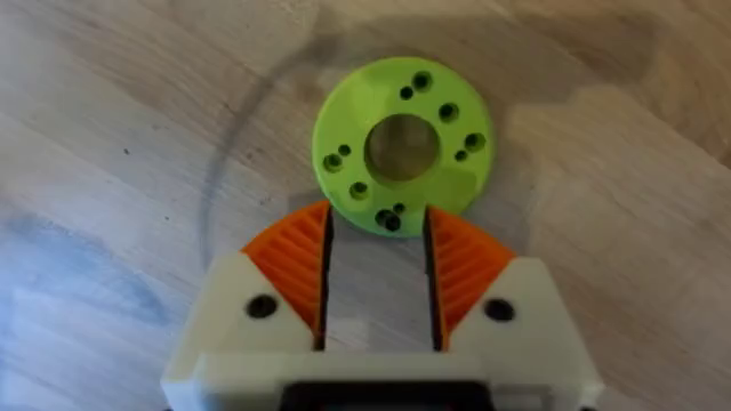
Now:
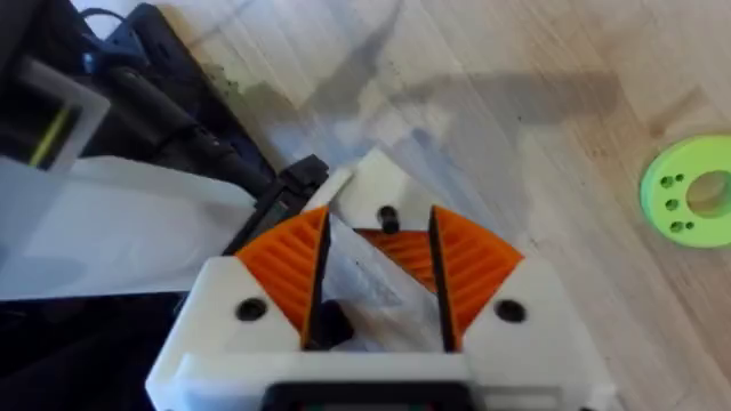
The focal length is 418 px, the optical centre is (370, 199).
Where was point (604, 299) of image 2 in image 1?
[378, 335]
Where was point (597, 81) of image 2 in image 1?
[190, 58]
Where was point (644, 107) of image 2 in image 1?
[272, 68]
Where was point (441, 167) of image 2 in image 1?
[74, 256]
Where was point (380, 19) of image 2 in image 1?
out of view
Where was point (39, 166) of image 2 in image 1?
out of view
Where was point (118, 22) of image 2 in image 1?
out of view
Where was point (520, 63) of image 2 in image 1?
[77, 76]
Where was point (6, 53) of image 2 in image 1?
moved
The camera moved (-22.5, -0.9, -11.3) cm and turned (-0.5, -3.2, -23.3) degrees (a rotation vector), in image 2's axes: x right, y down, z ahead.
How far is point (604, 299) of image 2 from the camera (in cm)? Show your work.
Match in image 1: (378, 335)
Lens distortion: small
With the camera's turn undone = (378, 335) rotated by (0.5, 3.2, 23.3) degrees = (347, 328)
Shift in x = 347 − 604 = -257 px
Pixels from centre = 347 − 370 = -23 px
Depth = (focal length × move right − pixels from centre × move ahead) ÷ shift = (418 × (-22.5) − (-23) × (-11.3)) ÷ (-257) = (-9405 − 259.9) ÷ (-257) = -9664.9 ÷ (-257) = 37.6 cm
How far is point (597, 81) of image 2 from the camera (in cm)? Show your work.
Match in image 1: (190, 58)
Lens distortion: small
With the camera's turn undone = (190, 58) rotated by (0.5, 3.2, 23.3) degrees = (285, 2)
Shift in x = 285 − 597 = -312 px
Pixels from centre = 285 − 370 = -85 px
Depth = (focal length × move right − pixels from centre × move ahead) ÷ shift = (418 × (-22.5) − (-85) × (-11.3)) ÷ (-312) = (-9405 − 960.5) ÷ (-312) = -10365.5 ÷ (-312) = 33.2 cm
